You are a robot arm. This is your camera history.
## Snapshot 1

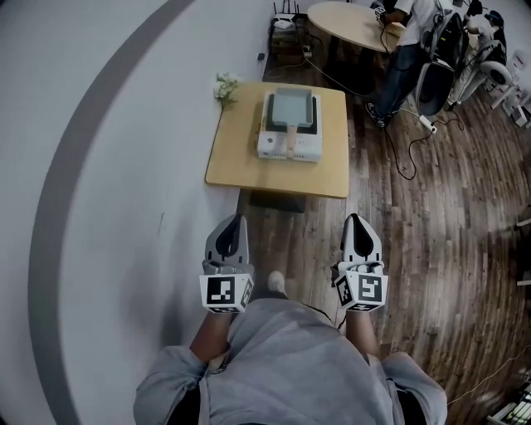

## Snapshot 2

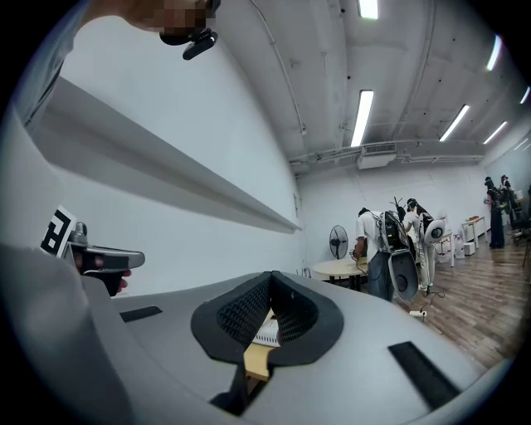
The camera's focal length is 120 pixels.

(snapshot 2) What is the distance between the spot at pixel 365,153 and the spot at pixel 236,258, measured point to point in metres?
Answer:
3.33 meters
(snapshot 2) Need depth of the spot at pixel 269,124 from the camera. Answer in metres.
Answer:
1.73 meters
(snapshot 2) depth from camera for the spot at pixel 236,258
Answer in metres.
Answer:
0.82 meters
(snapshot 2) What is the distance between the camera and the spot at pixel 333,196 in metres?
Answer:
3.24 meters
